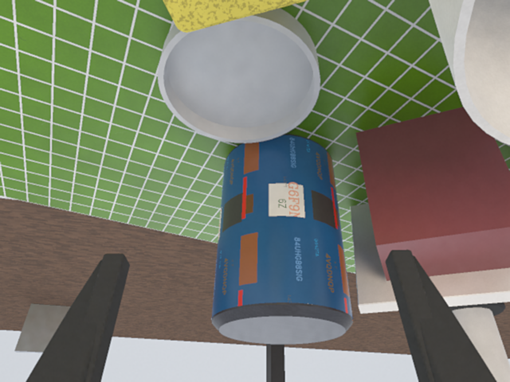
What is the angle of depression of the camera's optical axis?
Approximately 33 deg
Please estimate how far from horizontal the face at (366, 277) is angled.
Approximately 67 deg
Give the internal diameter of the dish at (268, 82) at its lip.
Approximately 74 millimeters
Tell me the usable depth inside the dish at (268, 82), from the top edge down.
Approximately 10 millimeters
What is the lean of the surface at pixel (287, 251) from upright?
Approximately 0 deg
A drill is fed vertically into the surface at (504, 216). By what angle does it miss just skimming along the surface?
Approximately 0 deg
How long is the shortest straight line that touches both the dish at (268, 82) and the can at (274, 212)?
Approximately 4 millimeters
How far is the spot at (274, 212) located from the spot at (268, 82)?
Approximately 68 millimeters
